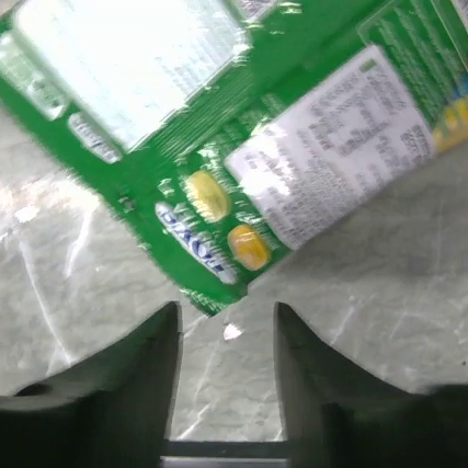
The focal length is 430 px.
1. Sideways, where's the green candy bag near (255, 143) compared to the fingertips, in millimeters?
10 millimeters to the right
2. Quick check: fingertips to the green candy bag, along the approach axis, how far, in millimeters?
41 millimeters
